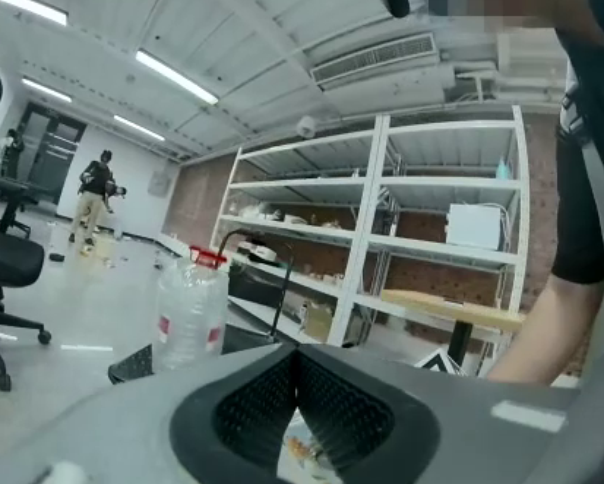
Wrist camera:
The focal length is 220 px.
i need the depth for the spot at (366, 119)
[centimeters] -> 236.8
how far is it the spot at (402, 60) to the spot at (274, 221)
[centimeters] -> 188.9
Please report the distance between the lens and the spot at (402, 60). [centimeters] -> 151.1
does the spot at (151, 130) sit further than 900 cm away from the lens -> No.
